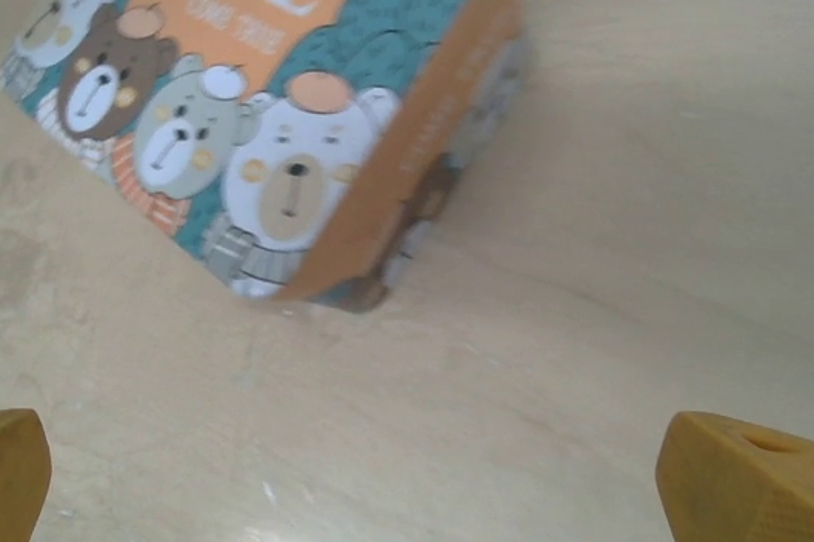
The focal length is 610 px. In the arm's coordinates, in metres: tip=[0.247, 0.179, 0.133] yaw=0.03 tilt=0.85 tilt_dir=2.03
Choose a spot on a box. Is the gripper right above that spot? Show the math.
Box: pixel (274, 71)
Where the gripper would land: (513, 418)
Error right in the image ≈ -0.050 m
Error up in the image ≈ 0.102 m
Image right, in the arm's axes = (cos(yaw), sin(yaw)) = (cos(0.03), sin(0.03)) = (1.000, 0.030)
Image up, in the arm's axes = (-sin(yaw), cos(yaw)) = (-0.030, 1.000)
Move = error right × image right + error up × image up = -0.050 × (1.000, 0.030) + 0.102 × (-0.030, 1.000) = (-0.053, 0.100) m
Target = tip + move = (0.247, 0.179) + (-0.053, 0.100) = (0.194, 0.279) m
Length of the move = √((-0.053)² + 0.100²) = 0.113 m
Lined up (within 0.02 m)? 0.113 ≥ 0.02, so no
